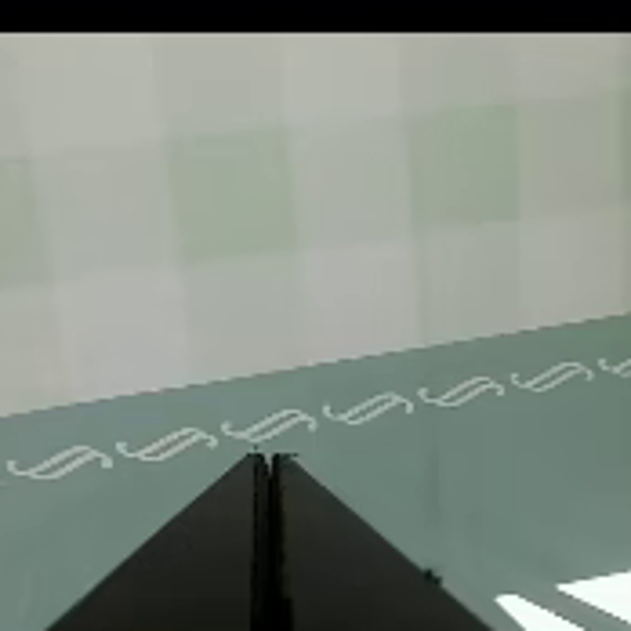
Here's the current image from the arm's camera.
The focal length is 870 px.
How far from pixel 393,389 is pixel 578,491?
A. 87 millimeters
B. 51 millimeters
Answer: A
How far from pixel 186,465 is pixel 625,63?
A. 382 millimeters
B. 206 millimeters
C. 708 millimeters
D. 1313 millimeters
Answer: B
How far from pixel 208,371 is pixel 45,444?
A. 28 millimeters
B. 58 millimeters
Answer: B
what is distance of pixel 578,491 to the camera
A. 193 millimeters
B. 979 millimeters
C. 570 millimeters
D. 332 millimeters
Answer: D
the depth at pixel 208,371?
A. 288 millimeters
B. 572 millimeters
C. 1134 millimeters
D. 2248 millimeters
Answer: A
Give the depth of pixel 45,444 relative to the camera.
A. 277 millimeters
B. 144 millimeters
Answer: A
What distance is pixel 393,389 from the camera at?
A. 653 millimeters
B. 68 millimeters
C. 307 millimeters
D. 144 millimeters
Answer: C
